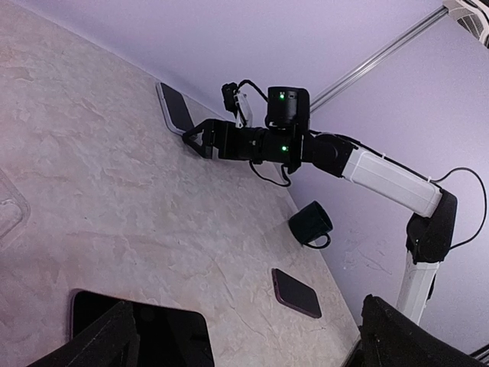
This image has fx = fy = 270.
Input: Operator question: is the phone near (x=294, y=294) on the right of the gripper? True or false?
Output: True
Input: how far ahead of the gripper tips is the phone near (x=294, y=294) along its axis
Answer in inches.
Output: ~10.4 inches
